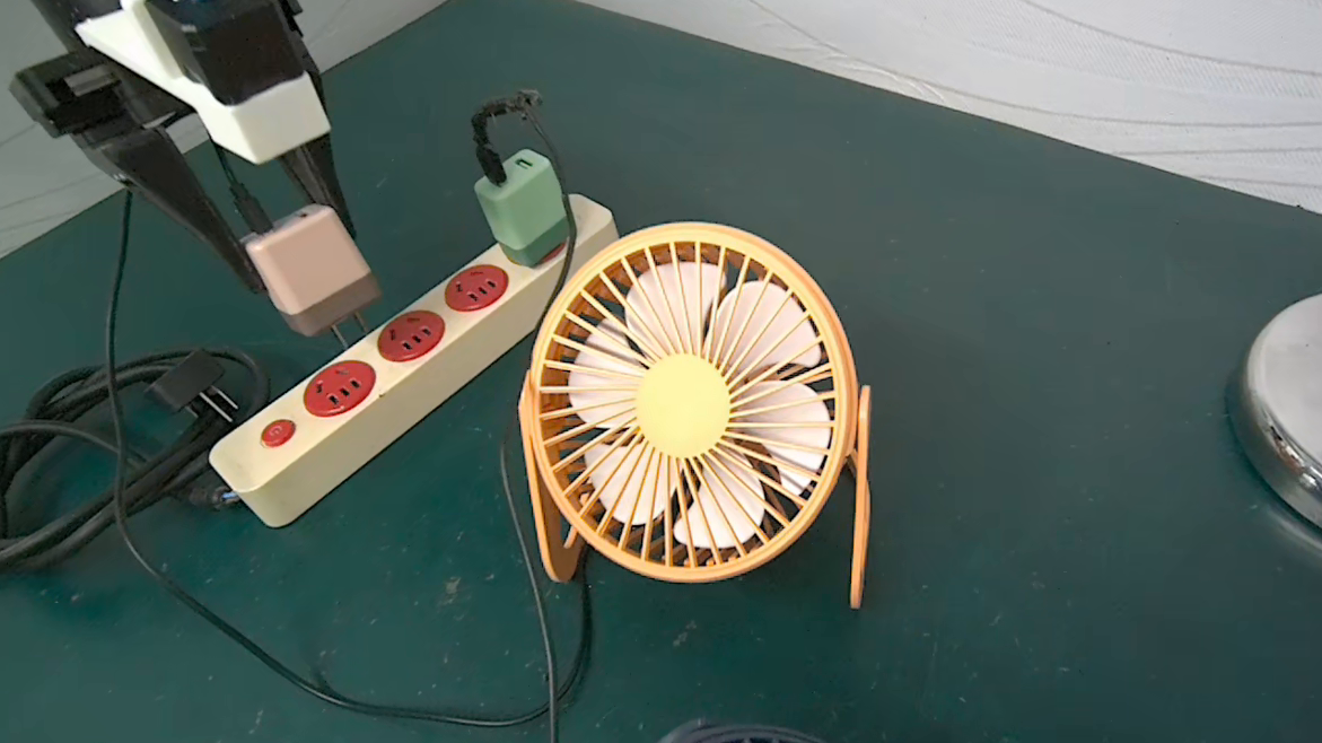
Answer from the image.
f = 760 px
Can you estimate how long the cream power strip at (351,408) is (centimeters)?
Answer: Estimated 19.5 centimetres.
Planning a pinch grasp on the cream power strip at (351,408): how wide is it (centimeters)?
Answer: Probably around 5.3 centimetres.
Compute the norm of the vector from the green adapter at (524,206) to the cream power strip at (351,408). (in centimeters)
Answer: About 14.2 centimetres apart.
